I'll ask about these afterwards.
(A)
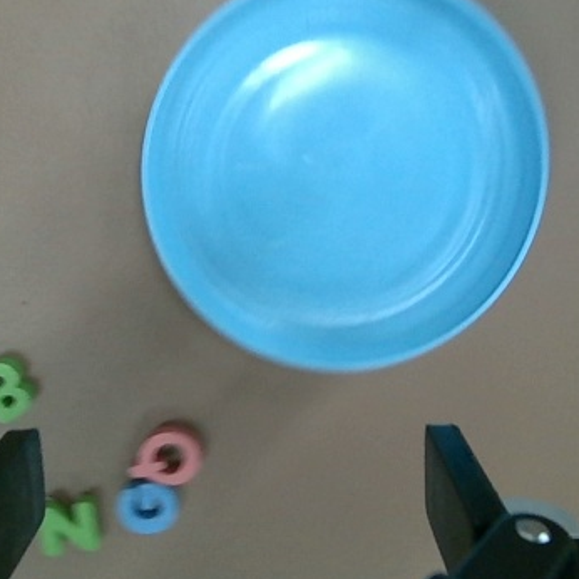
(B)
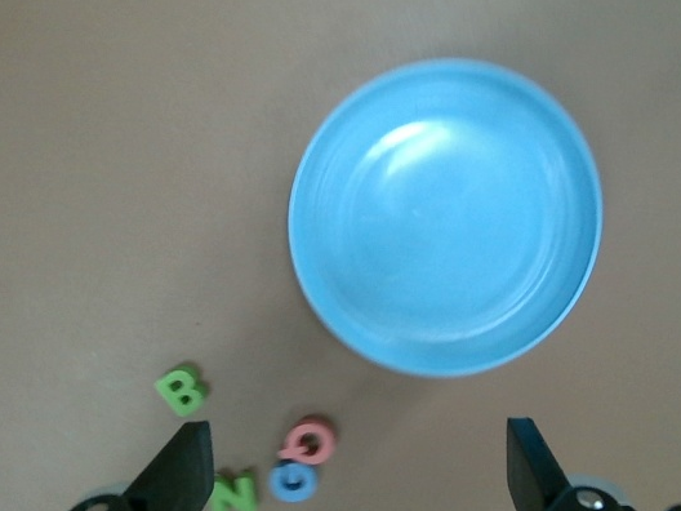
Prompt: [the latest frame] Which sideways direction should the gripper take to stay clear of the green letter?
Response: right

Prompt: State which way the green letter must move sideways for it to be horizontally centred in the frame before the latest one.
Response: right

